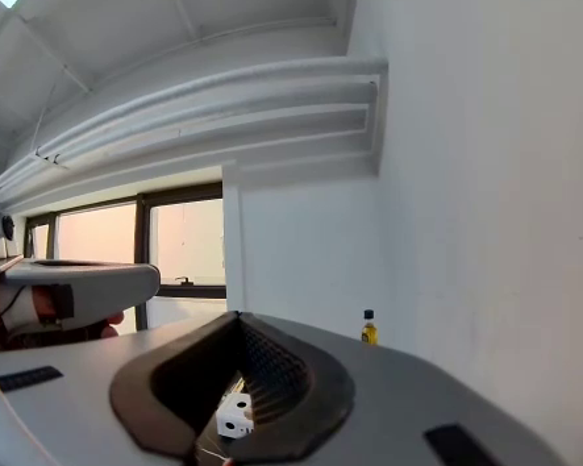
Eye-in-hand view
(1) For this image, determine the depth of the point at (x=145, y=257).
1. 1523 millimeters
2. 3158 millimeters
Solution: 1
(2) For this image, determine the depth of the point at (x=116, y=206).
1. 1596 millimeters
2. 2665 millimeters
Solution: 1
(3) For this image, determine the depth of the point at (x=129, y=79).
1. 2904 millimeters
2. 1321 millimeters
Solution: 2
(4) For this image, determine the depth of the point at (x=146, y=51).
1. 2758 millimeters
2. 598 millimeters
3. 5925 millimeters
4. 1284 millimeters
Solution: 4
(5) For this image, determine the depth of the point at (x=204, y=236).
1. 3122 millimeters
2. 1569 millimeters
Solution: 2
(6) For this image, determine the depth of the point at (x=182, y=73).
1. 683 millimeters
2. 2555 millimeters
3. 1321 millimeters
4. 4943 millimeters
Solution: 3
